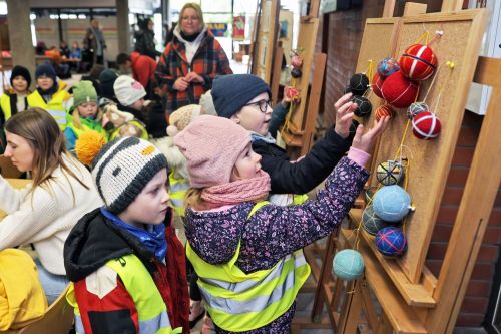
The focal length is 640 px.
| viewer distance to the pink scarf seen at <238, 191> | 6 feet |
